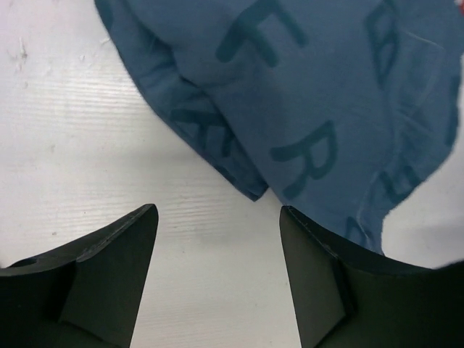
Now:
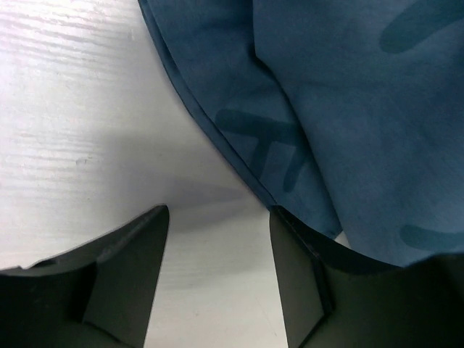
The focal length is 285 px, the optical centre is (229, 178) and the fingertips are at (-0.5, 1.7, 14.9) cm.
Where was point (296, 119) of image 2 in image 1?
[218, 110]
